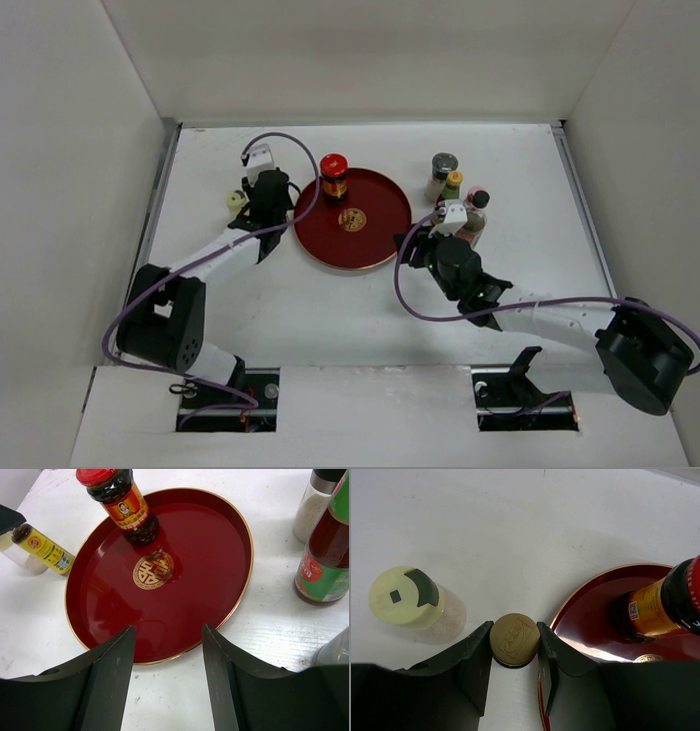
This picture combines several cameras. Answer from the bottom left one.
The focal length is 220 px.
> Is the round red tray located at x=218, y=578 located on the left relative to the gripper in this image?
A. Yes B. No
B
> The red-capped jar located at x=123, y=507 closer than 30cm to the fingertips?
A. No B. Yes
B
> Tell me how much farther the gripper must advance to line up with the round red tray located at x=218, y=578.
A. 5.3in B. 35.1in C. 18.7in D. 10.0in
A
